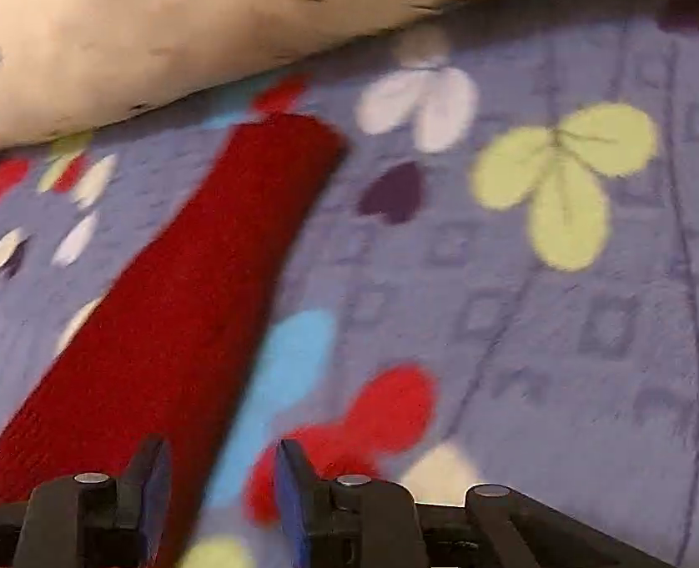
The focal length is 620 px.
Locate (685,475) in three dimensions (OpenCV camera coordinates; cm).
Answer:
(8.6, 4.5, 13.4)

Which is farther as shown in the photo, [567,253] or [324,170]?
[324,170]

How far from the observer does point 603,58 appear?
21.8cm

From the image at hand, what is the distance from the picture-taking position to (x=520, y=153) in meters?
0.218

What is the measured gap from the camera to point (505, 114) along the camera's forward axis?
230 mm

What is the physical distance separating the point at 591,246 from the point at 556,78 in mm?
78

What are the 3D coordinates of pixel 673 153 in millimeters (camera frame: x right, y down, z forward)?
(110, -43, 185)

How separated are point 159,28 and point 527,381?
0.228 m

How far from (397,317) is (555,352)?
57 millimetres

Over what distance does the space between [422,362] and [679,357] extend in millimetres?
80

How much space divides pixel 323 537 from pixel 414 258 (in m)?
0.143

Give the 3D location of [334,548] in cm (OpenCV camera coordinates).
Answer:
(-0.1, 3.9, 8.7)

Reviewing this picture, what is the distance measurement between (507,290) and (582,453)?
60 mm

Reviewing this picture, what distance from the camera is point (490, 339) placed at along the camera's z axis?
0.189 meters

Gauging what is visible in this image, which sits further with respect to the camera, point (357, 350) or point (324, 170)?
point (324, 170)

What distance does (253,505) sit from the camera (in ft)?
0.630

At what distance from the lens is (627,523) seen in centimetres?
13.5

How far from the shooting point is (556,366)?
0.172 m

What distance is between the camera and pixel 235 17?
0.252 meters

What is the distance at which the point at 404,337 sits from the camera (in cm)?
20.3
